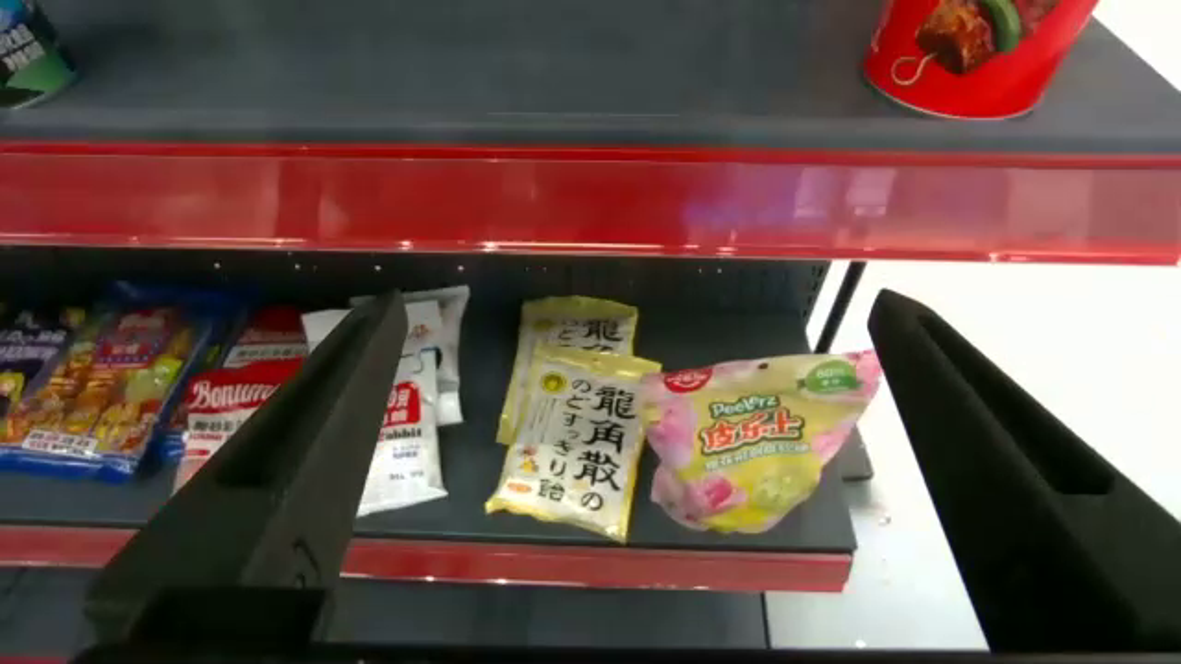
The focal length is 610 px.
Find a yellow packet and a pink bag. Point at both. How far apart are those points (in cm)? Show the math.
Yellow packet: pixel (576, 434), depth: about 59.5 cm
Pink bag: pixel (766, 443), depth: about 48.6 cm
Gap in the image plane: about 15.5 cm
Depth gap = 59.5 - 48.6 = 10.9 cm
Straight-line distance = sqrt(gap in the image plane^2 + depth gap^2) = sqrt(15.5^2 + 10.9^2) = 18.9 cm
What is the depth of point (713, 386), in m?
0.44
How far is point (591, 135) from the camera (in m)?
0.22
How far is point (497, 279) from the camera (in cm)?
71.3
